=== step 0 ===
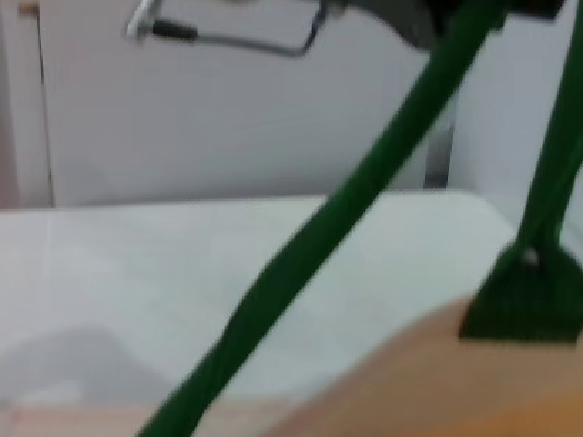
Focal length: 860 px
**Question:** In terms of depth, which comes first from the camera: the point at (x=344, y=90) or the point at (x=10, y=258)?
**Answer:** point at (x=10, y=258)

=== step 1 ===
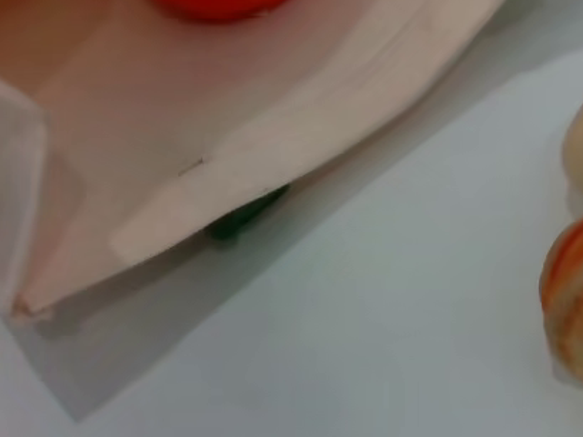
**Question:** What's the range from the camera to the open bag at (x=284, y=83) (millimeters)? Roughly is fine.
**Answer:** 350

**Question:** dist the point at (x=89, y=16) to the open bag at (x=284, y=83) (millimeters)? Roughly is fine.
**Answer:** 105

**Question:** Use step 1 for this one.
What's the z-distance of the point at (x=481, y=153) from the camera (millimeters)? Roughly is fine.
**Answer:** 318

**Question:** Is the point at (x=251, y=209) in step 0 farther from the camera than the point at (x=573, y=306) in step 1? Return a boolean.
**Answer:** true

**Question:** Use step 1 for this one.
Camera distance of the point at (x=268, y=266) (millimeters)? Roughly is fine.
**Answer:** 300

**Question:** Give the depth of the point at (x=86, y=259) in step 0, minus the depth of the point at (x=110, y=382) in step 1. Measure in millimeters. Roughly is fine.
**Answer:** 409

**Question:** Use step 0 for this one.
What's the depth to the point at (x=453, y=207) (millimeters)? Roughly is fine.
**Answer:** 813

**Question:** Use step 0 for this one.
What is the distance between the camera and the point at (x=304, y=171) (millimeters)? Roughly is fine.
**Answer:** 858

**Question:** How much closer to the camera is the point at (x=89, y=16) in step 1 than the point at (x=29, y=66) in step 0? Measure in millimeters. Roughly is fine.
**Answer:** 367

